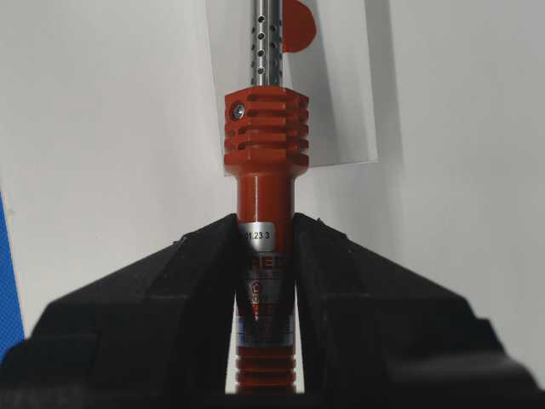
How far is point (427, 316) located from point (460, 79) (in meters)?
0.164

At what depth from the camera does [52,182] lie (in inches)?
8.26

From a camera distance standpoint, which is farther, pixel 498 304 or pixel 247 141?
pixel 498 304

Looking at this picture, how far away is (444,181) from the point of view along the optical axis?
0.718ft

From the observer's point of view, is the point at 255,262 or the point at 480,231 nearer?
the point at 255,262

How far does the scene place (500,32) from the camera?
21.8 cm

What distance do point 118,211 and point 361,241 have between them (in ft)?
0.311

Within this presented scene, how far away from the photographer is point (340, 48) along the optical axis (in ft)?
0.645

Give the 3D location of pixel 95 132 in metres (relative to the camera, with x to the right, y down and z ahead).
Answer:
(-0.066, -0.030, 0.210)

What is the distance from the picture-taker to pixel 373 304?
8.0cm

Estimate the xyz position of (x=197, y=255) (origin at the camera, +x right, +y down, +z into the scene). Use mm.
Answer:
(-14, 8, 110)

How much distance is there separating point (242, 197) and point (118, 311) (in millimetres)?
79

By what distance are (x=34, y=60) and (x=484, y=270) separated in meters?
0.192

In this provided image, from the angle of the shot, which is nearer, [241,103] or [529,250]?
[241,103]

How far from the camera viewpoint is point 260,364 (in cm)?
14.4

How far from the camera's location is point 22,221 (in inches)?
8.26

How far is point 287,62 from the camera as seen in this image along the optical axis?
0.195 m

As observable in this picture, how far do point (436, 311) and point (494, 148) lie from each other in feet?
0.527

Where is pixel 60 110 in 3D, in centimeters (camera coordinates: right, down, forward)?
(-7.9, -3.8, 20.9)

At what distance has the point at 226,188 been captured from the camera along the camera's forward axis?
0.214 meters
